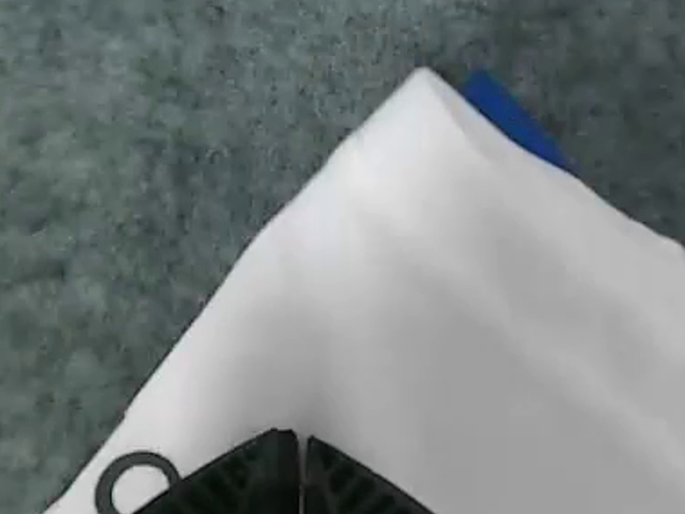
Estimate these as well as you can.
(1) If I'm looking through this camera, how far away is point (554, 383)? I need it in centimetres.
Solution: About 15.7 centimetres from the camera.
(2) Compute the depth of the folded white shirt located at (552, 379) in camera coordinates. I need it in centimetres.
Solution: I'd say 15.7 centimetres.
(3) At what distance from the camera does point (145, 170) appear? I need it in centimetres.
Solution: Roughly 17.8 centimetres from the viewpoint.
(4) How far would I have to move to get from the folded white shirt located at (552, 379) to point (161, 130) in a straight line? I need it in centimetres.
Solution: Best guess: 9.7 centimetres.
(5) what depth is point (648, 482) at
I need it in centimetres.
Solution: Close to 15.7 centimetres.
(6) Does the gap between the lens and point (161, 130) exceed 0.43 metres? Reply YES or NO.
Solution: NO
